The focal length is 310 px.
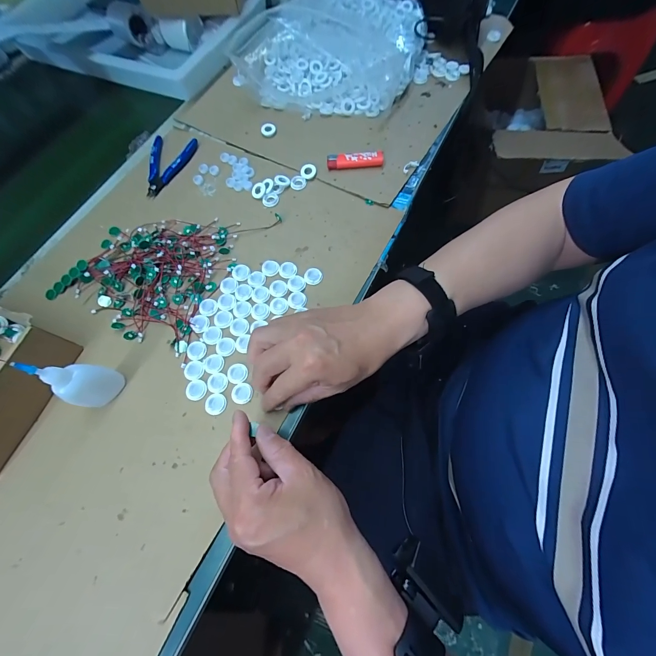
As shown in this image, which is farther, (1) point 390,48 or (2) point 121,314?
(1) point 390,48

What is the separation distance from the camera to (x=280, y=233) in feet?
1.371

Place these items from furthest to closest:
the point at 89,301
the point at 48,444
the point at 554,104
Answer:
the point at 554,104, the point at 89,301, the point at 48,444

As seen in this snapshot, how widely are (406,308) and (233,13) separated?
620mm

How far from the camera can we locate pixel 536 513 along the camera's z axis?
243 mm

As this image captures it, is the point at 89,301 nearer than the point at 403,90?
Yes

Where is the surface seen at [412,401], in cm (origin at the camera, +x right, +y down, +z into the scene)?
(12.3, 10.6, 44.6)

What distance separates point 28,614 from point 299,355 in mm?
339

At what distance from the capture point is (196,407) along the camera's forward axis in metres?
0.340

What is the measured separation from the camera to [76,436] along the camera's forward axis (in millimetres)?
335

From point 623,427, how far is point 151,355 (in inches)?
17.55

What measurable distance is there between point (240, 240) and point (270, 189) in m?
0.088

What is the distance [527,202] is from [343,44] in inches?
15.58

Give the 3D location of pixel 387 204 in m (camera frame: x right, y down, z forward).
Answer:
(0.081, -0.170, 0.422)

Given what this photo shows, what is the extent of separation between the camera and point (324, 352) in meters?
0.272

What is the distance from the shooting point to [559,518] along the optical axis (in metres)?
0.229

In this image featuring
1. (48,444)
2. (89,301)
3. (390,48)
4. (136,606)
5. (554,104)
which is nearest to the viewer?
(136,606)

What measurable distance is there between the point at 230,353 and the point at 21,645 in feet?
1.008

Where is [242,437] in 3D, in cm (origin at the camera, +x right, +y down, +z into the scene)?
(-7.5, 9.6, 26.9)

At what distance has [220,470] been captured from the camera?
265 mm

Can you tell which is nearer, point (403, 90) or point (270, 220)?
point (270, 220)

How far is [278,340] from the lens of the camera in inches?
11.67

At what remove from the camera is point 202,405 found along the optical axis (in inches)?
13.43
